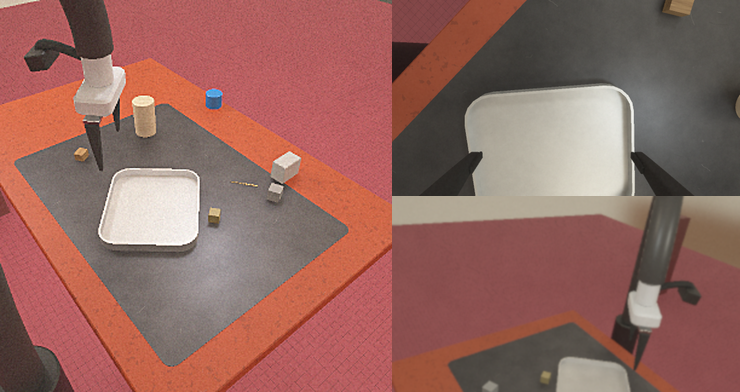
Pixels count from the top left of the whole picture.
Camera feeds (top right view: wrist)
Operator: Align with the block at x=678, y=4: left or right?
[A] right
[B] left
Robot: A
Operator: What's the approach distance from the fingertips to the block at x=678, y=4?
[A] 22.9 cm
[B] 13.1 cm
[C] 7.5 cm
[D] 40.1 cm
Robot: B
